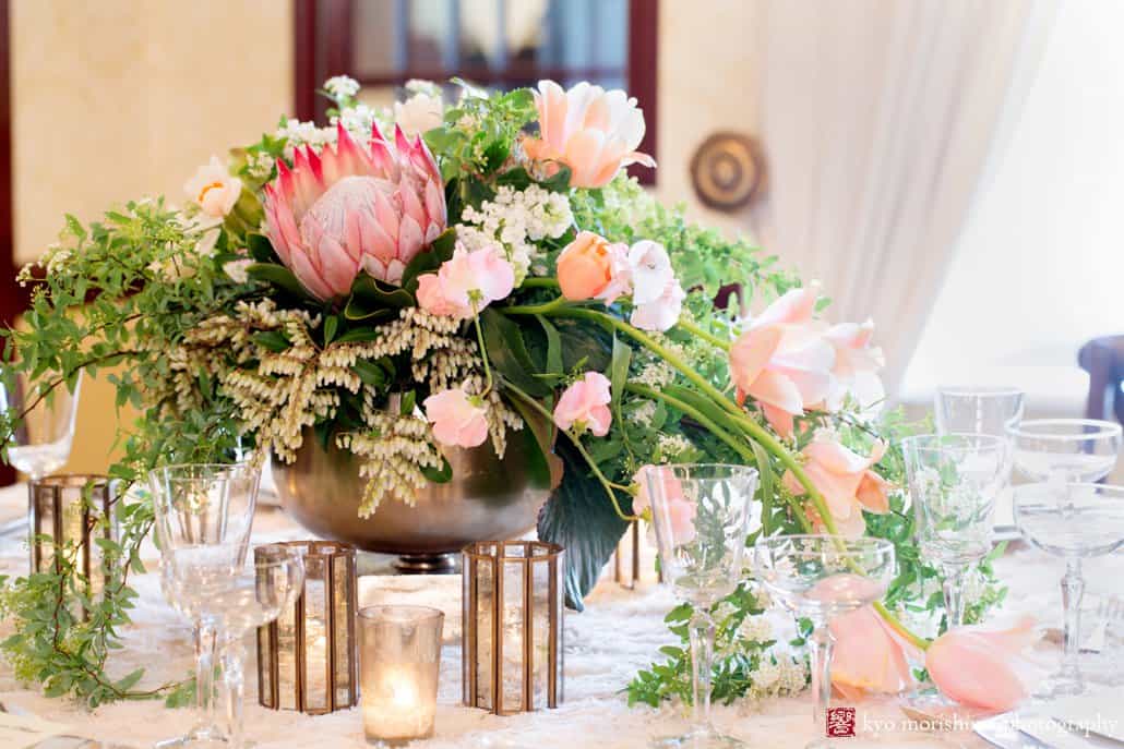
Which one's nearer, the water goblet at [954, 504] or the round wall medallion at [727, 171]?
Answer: the water goblet
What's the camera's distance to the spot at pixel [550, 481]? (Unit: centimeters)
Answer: 158.9 cm
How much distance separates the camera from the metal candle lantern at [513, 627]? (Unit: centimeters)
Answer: 146.0 cm
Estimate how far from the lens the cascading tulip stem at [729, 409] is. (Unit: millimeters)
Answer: 1515 mm
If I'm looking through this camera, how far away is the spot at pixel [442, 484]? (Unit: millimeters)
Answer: 1573 mm
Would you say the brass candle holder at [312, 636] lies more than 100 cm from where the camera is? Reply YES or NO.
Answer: YES
